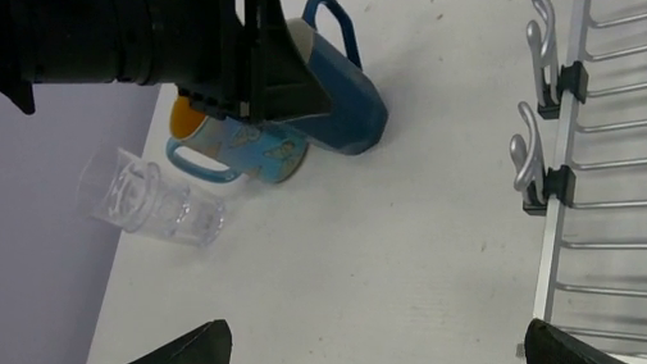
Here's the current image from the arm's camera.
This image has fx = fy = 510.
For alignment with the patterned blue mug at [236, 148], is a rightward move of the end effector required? Nope.
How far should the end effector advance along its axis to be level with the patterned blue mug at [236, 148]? Looks like 30.7 cm.
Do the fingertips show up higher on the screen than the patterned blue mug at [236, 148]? Nope.
